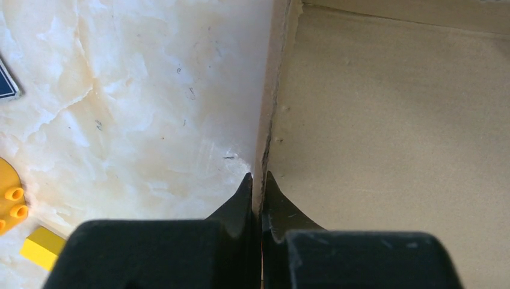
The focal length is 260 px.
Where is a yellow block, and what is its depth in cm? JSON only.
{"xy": [43, 245], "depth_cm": 19.8}
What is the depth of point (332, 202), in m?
0.16
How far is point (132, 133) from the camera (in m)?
0.16
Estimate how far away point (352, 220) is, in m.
0.16
